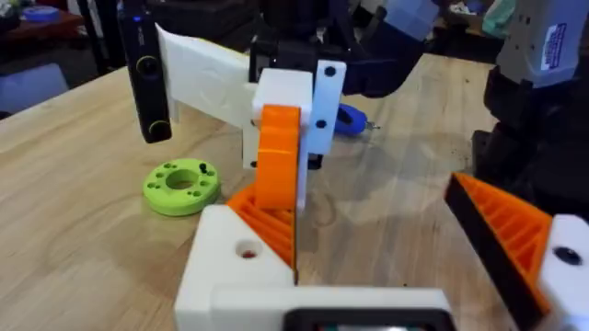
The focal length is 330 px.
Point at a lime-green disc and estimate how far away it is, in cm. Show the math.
Location: (180, 184)
Edge pixels: (143, 187), (219, 187)
Apparent size = 219 - 143 = 76 px
Real size ≈ 8.8 cm
Depth = focal length * real size / apparent size = 330 * 8.8 / 76 = 38.2 cm
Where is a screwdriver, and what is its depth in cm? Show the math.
Location: (352, 123)
Edge pixels: (355, 134), (360, 110)
Apparent size = sqrt((360 - 355)^2 + (134 - 110)^2) = 25 px
Real size ≈ 3.7 cm
Depth = focal length * real size / apparent size = 330 * 3.7 / 25 = 48.8 cm
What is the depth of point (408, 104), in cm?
64.1
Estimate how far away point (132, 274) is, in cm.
32.2
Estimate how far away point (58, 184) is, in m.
0.42
